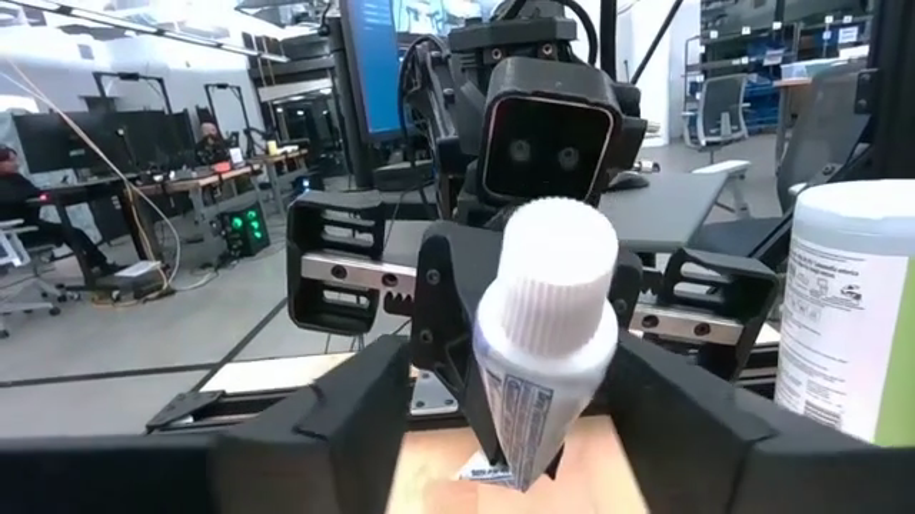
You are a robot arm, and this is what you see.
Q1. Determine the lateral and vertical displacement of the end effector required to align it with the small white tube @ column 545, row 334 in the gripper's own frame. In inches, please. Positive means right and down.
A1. +0.1, -0.8

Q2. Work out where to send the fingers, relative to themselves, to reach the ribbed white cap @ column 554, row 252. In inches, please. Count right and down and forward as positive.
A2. +0.1, -1.3, -1.2

